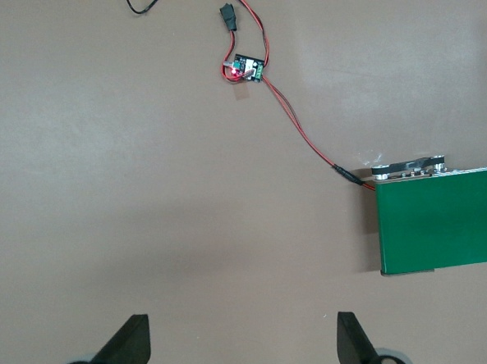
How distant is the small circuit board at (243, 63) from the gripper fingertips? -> It measures 44.9 cm.
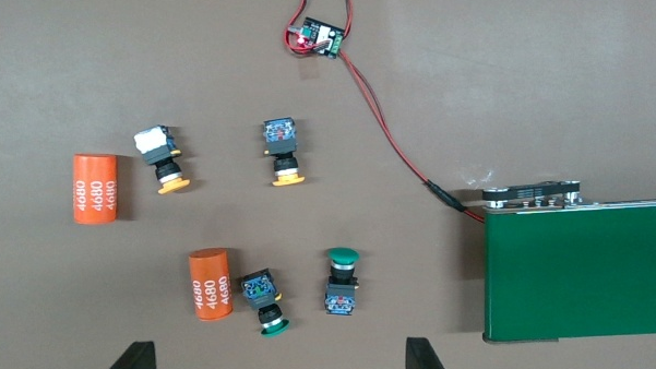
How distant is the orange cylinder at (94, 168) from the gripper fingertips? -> It measures 41.4 cm.
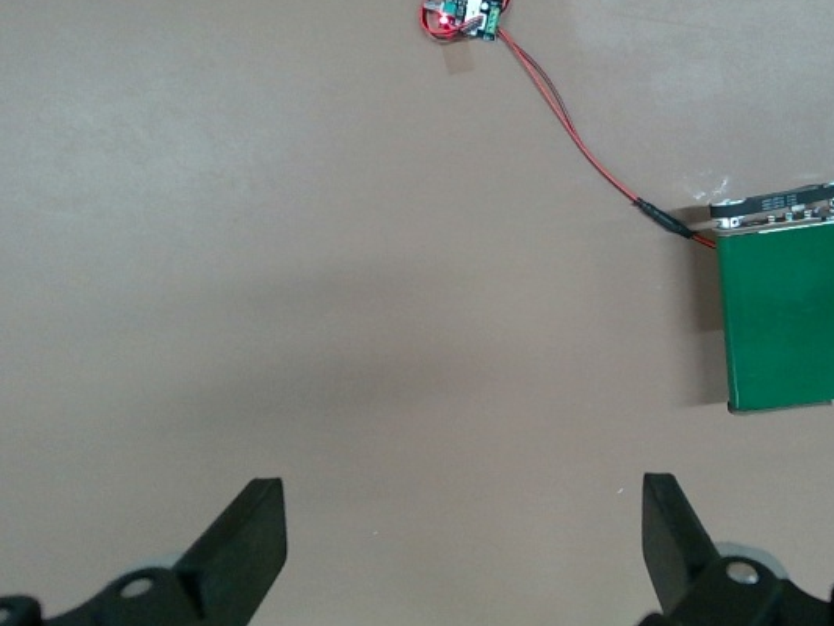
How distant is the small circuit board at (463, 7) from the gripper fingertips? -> It measures 44.2 cm.
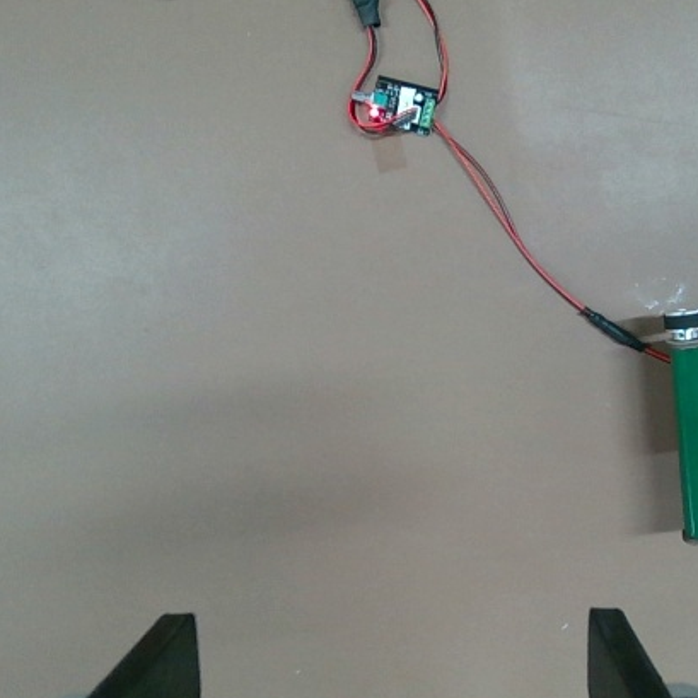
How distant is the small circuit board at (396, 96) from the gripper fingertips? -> It measures 44.2 cm.
